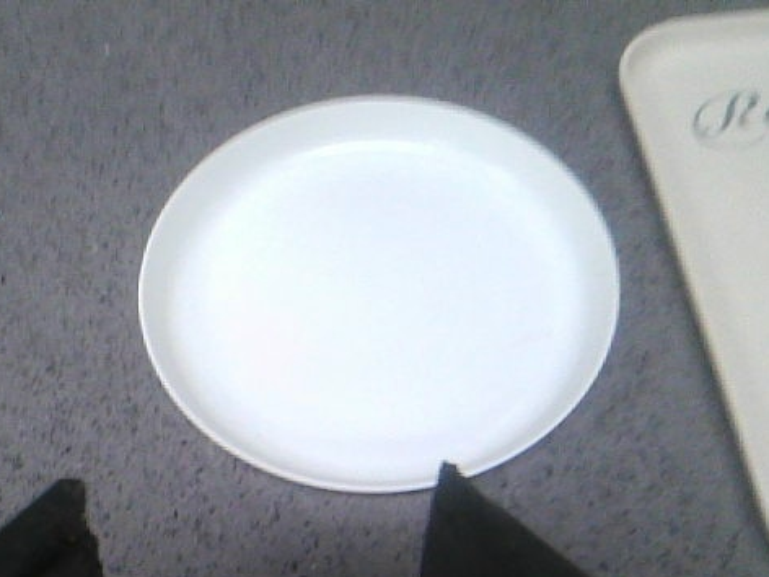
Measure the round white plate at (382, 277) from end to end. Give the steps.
Actual size ≈ 18.1 cm
Opposite edges: (139, 294), (616, 294)
Apparent size = 616 - 139 = 477 px
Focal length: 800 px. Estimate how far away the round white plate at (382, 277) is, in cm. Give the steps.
Depth = focal length × actual size / apparent size = 800 × 18.1 / 477 = 30.4 cm
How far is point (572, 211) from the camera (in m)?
0.317
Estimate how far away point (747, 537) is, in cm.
26.6
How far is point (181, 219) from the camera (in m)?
0.340
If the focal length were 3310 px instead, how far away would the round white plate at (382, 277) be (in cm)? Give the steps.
Depth = focal length × actual size / apparent size = 3310 × 18.1 / 477 = 125.6 cm
